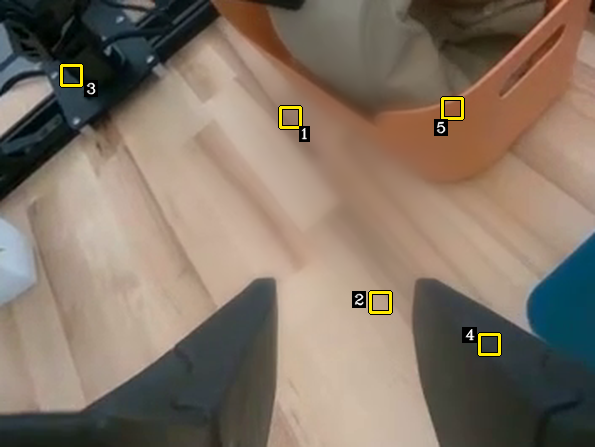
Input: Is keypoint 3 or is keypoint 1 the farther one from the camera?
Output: keypoint 3
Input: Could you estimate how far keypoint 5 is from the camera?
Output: 32.1 cm
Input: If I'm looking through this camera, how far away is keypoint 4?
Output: 7.7 cm
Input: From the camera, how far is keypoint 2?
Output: 39.9 cm
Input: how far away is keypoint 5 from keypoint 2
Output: 15.0 cm
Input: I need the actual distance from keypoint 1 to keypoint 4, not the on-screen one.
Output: 45.6 cm
